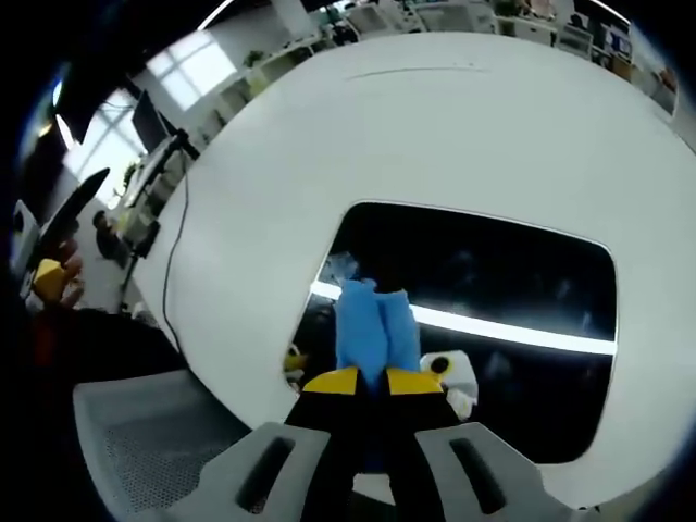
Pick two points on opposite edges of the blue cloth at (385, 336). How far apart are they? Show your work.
Physical size ≈ 4.4 cm
Endpoints: (336, 336), (419, 336)
Size in the image = 419 − 336 = 83 px
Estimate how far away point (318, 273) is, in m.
0.172
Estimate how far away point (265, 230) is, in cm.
22.3
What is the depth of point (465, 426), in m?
0.053
